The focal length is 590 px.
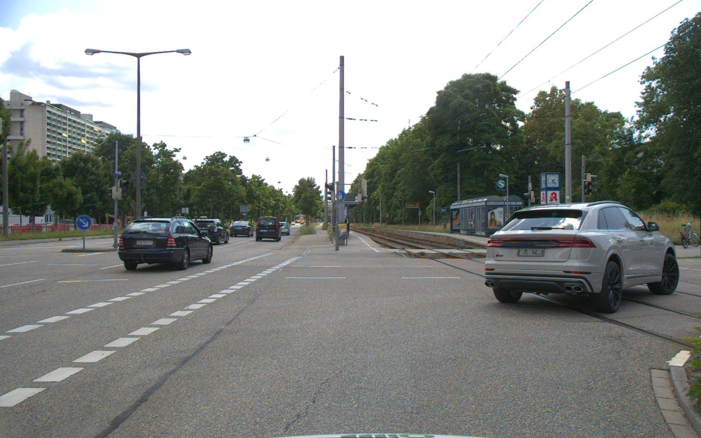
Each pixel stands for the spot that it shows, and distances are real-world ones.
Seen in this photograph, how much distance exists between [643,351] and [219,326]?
17.3 ft

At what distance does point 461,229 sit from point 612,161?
24372 millimetres

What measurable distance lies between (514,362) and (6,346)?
5.66 metres

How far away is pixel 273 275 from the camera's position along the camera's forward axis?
50.5ft

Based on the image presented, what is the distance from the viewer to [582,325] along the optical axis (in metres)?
8.01

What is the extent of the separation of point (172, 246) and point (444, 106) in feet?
206

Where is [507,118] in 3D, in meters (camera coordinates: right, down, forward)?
(19.33, -11.75, 75.33)

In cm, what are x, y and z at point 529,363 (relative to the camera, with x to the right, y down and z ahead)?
(176, 143, 598)

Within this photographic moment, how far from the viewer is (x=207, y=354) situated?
21.3 feet

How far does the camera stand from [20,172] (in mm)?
48561

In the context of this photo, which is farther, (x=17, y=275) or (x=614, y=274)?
(x=17, y=275)

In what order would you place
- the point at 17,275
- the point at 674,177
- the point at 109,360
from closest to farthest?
the point at 109,360 → the point at 17,275 → the point at 674,177

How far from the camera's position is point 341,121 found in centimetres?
3505

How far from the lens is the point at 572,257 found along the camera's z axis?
862cm

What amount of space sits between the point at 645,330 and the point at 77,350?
22.8 ft

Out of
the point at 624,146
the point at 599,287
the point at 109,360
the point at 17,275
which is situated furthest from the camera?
the point at 624,146

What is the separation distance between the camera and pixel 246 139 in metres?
47.3

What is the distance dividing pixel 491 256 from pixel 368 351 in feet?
11.5

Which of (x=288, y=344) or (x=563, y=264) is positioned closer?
(x=288, y=344)

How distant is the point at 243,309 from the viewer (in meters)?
9.59

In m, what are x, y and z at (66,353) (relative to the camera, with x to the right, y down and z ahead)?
(-3.16, 1.43, 6.44)

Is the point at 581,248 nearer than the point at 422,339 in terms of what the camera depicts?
No

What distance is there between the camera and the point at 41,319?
8473 millimetres
